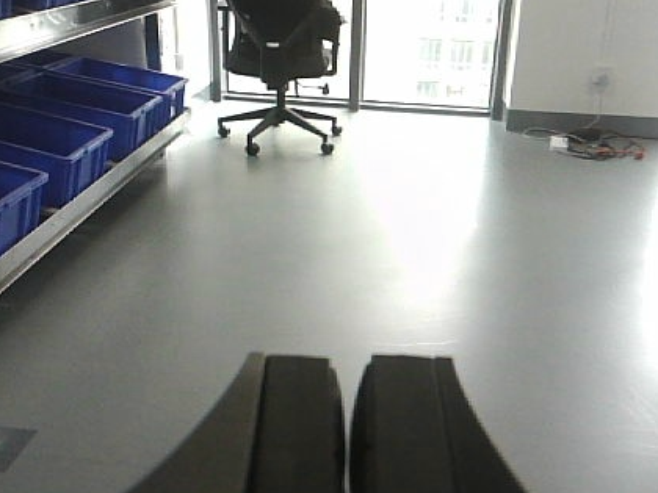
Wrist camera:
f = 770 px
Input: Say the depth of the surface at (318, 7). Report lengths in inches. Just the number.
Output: 132
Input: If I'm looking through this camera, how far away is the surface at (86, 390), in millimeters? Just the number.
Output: 1736
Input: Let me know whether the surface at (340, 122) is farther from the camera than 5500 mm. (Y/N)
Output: N
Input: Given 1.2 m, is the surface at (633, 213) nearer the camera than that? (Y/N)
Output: N
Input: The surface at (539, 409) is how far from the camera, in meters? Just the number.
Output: 1.74
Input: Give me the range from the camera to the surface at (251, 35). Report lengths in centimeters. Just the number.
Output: 341
